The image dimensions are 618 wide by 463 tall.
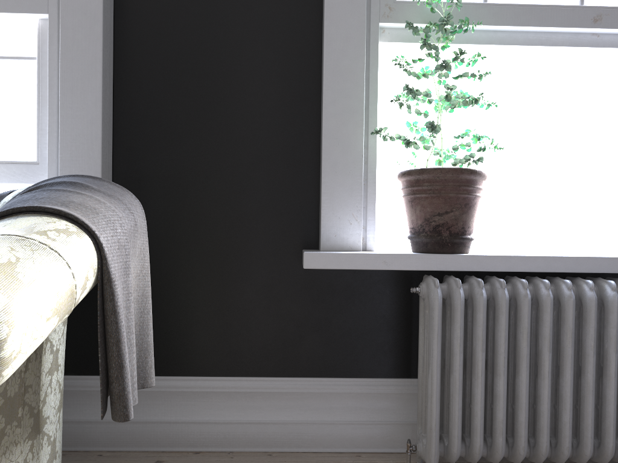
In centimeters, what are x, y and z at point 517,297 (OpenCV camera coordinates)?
(82, 22, 211)

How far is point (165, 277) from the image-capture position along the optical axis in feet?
7.93

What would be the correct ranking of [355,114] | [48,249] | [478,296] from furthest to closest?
1. [355,114]
2. [478,296]
3. [48,249]

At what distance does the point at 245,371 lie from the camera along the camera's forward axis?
243 cm

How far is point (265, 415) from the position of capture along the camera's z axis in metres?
2.42

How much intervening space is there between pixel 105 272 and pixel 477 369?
4.99ft

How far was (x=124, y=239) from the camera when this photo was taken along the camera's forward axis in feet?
3.95

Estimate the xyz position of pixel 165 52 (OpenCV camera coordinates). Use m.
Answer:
(-0.64, -0.85, 2.40)

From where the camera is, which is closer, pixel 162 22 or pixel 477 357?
pixel 477 357

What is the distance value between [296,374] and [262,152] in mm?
1018

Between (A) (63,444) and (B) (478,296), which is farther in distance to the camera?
(A) (63,444)

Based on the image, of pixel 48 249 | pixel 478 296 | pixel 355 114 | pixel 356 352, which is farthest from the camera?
pixel 356 352

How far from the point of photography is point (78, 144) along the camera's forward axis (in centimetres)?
226

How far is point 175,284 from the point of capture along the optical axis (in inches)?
95.2

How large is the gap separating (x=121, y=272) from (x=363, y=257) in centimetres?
115

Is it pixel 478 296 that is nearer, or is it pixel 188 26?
pixel 478 296

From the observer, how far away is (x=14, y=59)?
2344 millimetres

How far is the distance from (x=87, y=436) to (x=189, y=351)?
1.90 ft

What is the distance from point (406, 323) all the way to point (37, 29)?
208 cm

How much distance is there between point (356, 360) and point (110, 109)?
157 centimetres

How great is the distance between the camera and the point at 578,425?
2.17 metres

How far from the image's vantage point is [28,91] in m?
2.35

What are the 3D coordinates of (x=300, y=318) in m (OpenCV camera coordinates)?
(-0.04, 0.35, 2.44)
